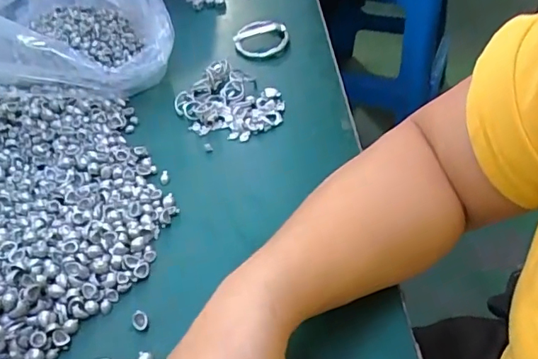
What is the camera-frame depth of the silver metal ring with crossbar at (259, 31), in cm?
54.8
